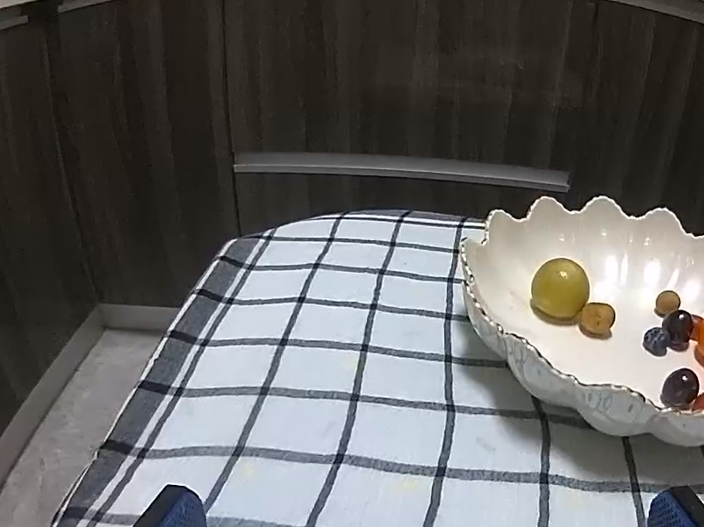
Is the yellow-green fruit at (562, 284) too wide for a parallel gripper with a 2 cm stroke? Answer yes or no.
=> Yes
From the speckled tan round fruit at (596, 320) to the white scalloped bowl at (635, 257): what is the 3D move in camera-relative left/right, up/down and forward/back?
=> Right 6.4 cm, up 6.2 cm, forward 7.3 cm
